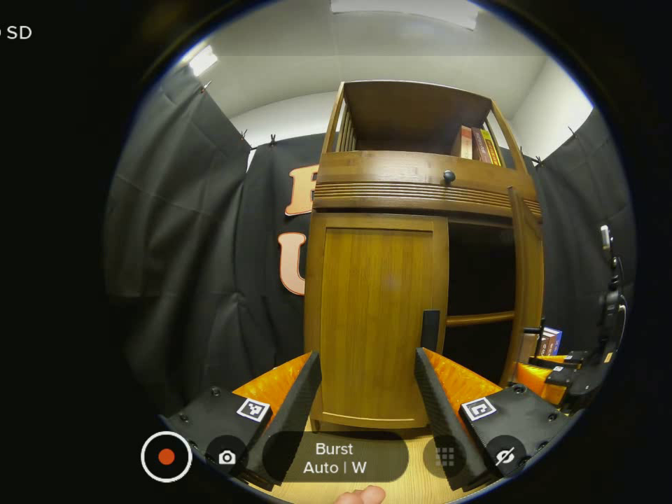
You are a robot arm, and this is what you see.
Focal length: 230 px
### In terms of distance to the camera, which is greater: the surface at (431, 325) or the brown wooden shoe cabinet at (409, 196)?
brown wooden shoe cabinet at (409, 196)

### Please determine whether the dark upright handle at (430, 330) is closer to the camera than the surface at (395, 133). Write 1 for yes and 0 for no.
1

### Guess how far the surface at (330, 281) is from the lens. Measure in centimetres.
38.6

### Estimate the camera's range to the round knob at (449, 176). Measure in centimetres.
35.3

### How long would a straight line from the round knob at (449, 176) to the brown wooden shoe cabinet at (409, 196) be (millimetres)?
91

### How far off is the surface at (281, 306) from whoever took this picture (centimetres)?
105.0

